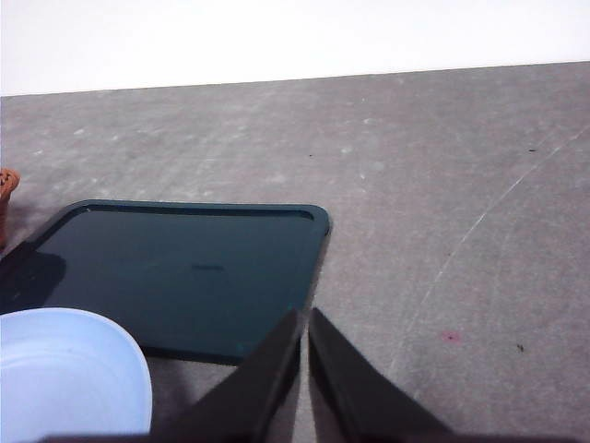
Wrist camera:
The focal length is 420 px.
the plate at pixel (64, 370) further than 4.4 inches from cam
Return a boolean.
True
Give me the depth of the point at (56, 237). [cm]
Approx. 38.1 centimetres
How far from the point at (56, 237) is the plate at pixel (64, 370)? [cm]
Approx. 16.4 centimetres
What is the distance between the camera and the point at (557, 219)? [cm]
Approx. 32.6 centimetres
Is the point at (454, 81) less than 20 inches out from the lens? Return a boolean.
False
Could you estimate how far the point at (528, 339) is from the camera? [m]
Approx. 0.240 metres
